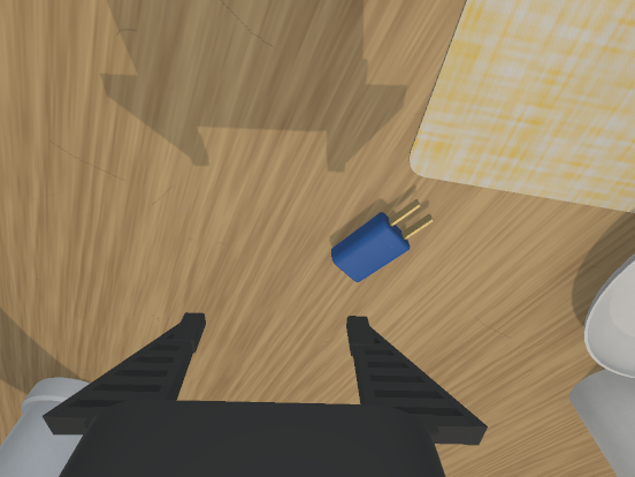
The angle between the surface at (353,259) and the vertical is 88 degrees.
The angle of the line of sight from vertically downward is 34 degrees.
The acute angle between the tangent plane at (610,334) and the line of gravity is 62 degrees.
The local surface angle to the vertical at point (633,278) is 90 degrees.
